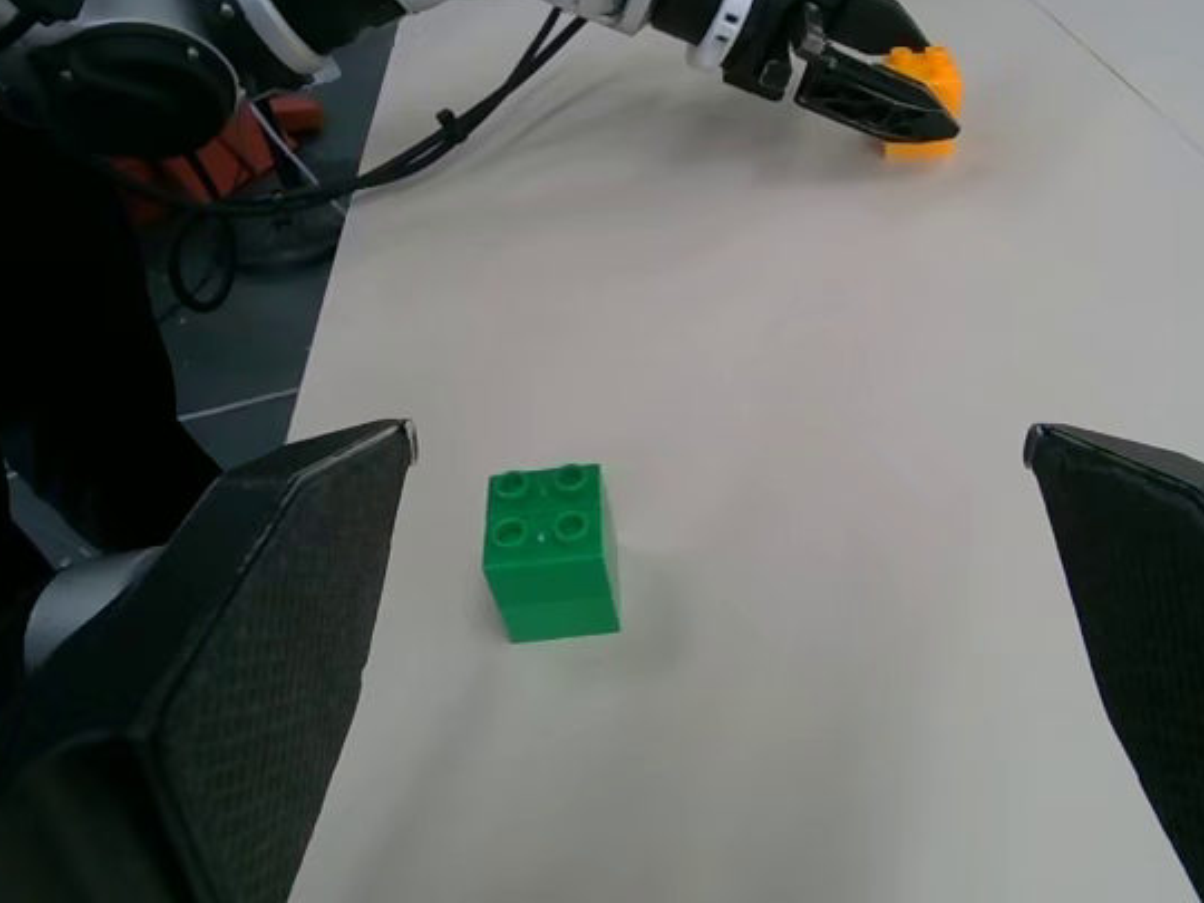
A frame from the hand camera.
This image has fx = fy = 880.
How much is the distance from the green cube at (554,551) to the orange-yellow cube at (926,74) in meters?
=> 0.280
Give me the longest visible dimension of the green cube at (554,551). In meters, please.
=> 0.046
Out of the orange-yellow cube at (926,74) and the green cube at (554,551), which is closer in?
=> green cube
